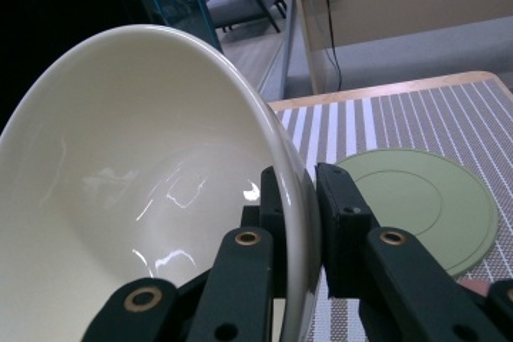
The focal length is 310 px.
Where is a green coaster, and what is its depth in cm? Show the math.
Pixel: (428, 198)
Edges: (364, 153), (492, 246)
Apparent size = sqrt((492 - 364)^2 + (246 - 153)^2) = 158 px
Physical size: about 14.6 cm
Depth = focal length * physical size / apparent size = 310 * 14.6 / 158 = 28.6 cm
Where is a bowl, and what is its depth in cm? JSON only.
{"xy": [144, 136], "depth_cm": 17.8}
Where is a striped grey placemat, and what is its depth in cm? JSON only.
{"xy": [456, 121], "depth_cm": 34.7}
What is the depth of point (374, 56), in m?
1.92
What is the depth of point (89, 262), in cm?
17.3
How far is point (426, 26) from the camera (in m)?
1.35
